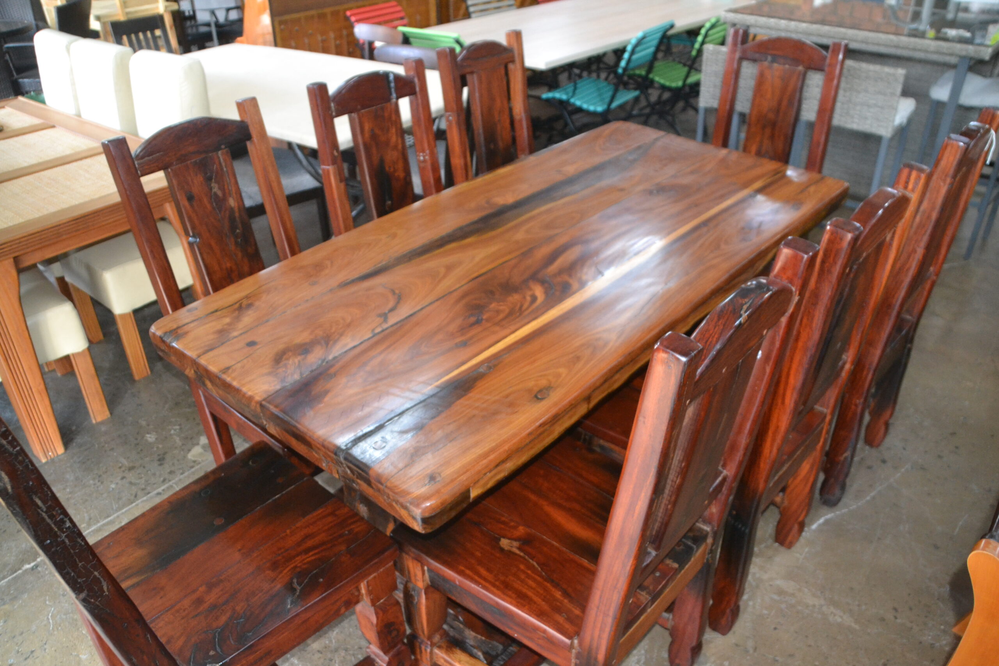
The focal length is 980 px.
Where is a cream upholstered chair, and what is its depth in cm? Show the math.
Position in the image: (120, 253)
Edge pixels: (120, 46), (132, 375)
Span in pixels = √((132 - 120)² + (375 - 46)²) = 329 px
Actual span ≈ 109.9 cm
Distance from the camera = focal length × actual span / span in pixels = 980 × 109.9 / 329 = 327.4 cm
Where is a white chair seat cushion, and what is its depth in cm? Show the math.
Position in the image: (123, 270)
Edge pixels: (66, 279), (186, 261)
Span in pixels = √((186 - 66)² + (279 - 261)²) = 121 px
Actual span ≈ 38.3 cm
Distance from the camera = focal length × actual span / span in pixels = 980 × 38.3 / 121 = 310.2 cm
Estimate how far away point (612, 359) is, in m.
1.937
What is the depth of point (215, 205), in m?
2.356
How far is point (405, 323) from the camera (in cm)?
207.3
